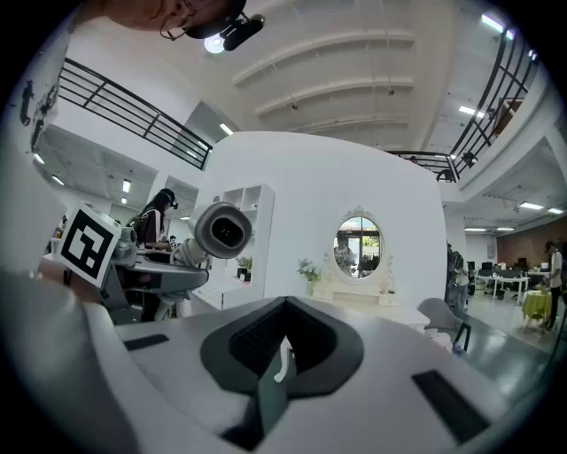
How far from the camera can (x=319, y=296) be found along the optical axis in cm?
104.3

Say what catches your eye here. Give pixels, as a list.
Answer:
- oval mirror (357,246)

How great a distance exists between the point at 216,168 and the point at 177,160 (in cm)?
99.2

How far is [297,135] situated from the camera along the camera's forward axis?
1.74 meters

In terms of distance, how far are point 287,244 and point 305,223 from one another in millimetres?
288

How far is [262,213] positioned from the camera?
144.0cm

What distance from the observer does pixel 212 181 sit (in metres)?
2.44

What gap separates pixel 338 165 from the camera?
4.438 ft

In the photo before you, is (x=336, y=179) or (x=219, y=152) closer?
(x=336, y=179)

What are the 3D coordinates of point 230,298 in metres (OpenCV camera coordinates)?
(-0.468, 0.593, 1.034)

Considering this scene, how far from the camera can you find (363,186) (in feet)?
3.90

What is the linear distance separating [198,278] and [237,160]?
2.55 metres

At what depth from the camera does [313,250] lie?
1.28m

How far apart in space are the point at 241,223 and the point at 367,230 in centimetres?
124.2

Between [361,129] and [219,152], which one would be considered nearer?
[219,152]

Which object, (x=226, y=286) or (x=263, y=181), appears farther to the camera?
(x=263, y=181)

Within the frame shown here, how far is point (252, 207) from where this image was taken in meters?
1.51

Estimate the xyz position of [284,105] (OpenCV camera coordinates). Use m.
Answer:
(-0.014, -4.303, 3.694)
